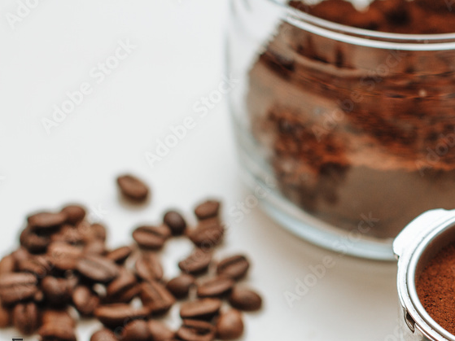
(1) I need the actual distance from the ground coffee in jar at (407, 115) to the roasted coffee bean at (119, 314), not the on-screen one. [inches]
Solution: 3.1
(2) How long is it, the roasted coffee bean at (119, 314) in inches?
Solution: 0.5
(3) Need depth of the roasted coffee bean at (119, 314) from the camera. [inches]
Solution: 10.9
